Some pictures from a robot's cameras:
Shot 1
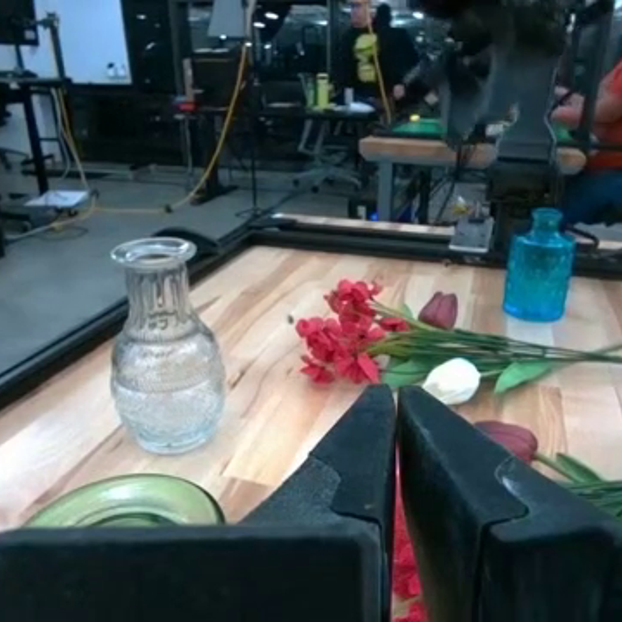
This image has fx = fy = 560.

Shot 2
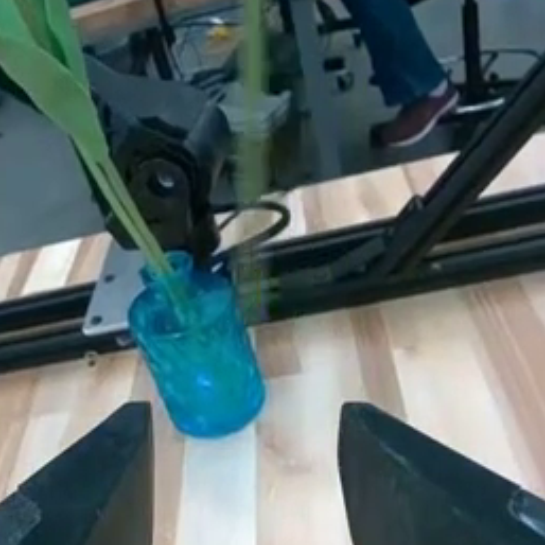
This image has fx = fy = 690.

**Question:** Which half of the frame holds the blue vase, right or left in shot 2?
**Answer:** left

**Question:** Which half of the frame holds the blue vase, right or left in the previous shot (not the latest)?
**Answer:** right

